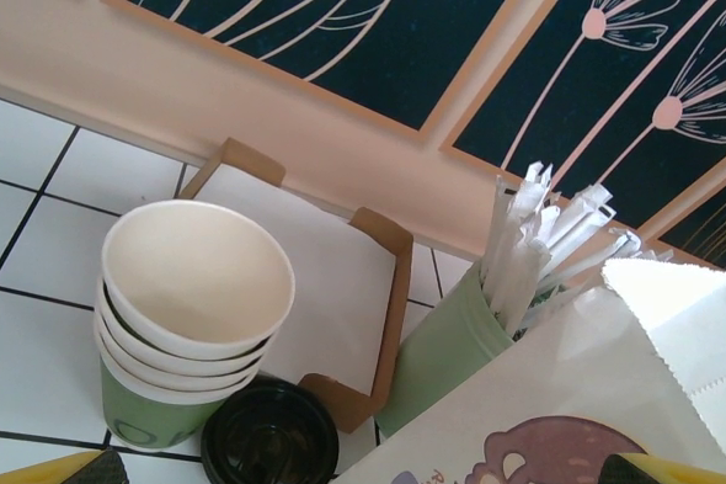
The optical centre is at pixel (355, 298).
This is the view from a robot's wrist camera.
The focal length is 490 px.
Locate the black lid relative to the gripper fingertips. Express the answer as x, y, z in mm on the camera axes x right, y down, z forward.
(-59, 64, 243)
